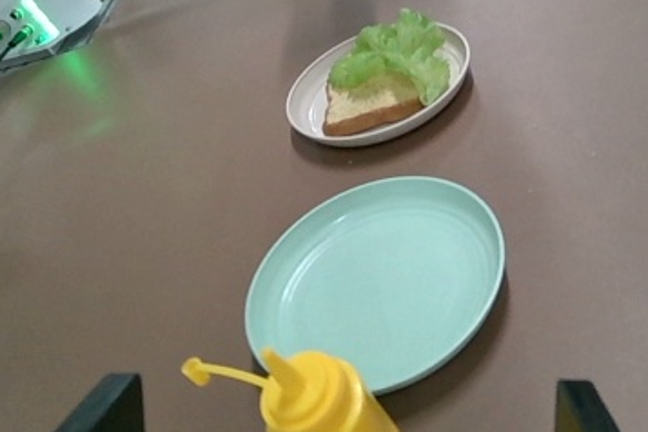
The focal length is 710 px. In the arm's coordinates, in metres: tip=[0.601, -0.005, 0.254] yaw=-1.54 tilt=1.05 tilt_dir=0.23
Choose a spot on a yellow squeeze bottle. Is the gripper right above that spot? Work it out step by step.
Yellow squeeze bottle: pixel (327, 425)
Where the gripper would land: below the picture
Gap right in the picture ≈ -0.063 m
Gap up in the picture ≈ 0.067 m
Picture right, in the arm's axes = (cos(yaw), sin(yaw)) = (cos(-1.54), sin(-1.54)) = (0.031, -1.000)
Picture up, in the arm's axes = (-sin(yaw), cos(yaw)) = (1.000, 0.031)
Move = gap right · picture right + gap up · picture up = -0.063 · (0.031, -1.000) + 0.067 · (1.000, 0.031) = (0.065, 0.065) m
New position = tip + move = (0.601, -0.005) + (0.065, 0.065) = (0.666, 0.060) m
Length of the move = √(0.065² + 0.065²) = 0.092 m
Lined up (within 0.02 m)? 0.092 ≥ 0.02, so no
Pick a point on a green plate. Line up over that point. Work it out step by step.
Green plate: pixel (383, 280)
Where the gripper would land: below the picture
Gap right in the picture ≈ -0.087 m
Gap up in the picture ≈ 0.257 m
Picture right, in the arm's axes = (cos(yaw), sin(yaw)) = (cos(-1.54), sin(-1.54)) = (0.031, -1.000)
Picture up, in the arm's axes = (-sin(yaw), cos(yaw)) = (1.000, 0.031)
Move = gap right · picture right + gap up · picture up = -0.087 · (0.031, -1.000) + 0.257 · (1.000, 0.031) = (0.254, 0.095) m
New position = tip + move = (0.601, -0.005) + (0.254, 0.095) = (0.855, 0.090) m
Length of the move = √(0.254² + 0.095²) = 0.271 m
Lined up before moving (within 0.02 m)? 0.271 ≥ 0.02, so no
